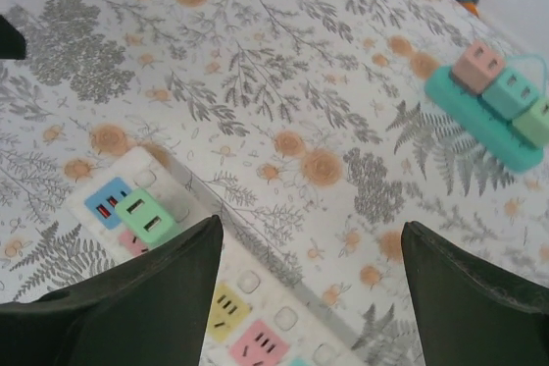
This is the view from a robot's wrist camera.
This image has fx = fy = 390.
A stop to keep the teal plug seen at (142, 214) from being shoved away by the gripper should go on which side of the teal plug, right or left, in the camera's view?
Answer:
Left.
Which direction, right or left, would you tug the teal plug to get it farther from the middle of the image?
Answer:
Left.
